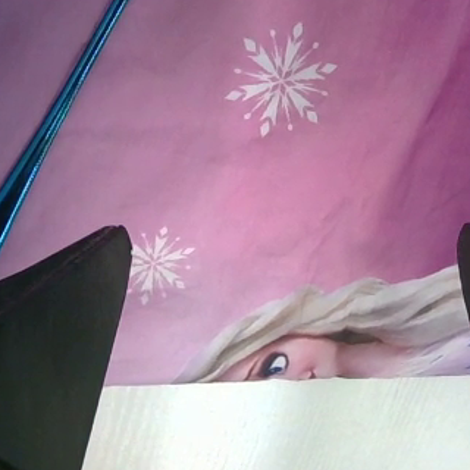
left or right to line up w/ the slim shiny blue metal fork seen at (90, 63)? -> Left
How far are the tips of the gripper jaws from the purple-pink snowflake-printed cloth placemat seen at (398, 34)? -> Approx. 4.5 inches
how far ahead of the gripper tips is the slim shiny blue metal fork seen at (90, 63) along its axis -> Approx. 2.9 inches
